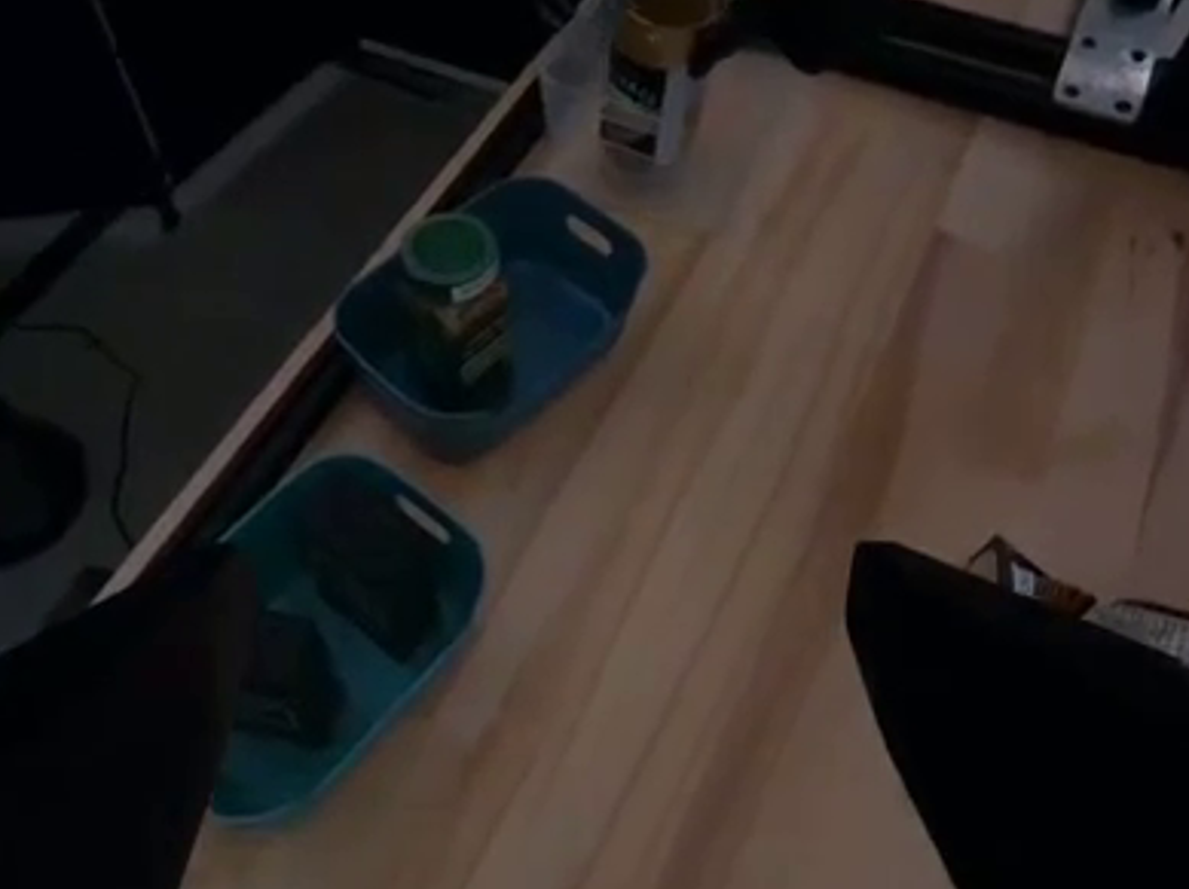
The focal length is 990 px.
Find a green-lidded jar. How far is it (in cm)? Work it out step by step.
Position in the image: (453, 285)
Opposite edges: (415, 319), (508, 303)
Size in the image = √((508 − 415)² + (319 − 303)²) = 94 px
Physical size ≈ 4.6 cm
Distance = focal length × physical size ÷ size in the image = 990 × 4.6 ÷ 94 = 48.4 cm
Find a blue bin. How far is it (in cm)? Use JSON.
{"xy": [576, 273], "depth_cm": 56.4}
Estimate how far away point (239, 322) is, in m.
1.67
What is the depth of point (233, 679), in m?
0.10
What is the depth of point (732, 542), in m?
0.48
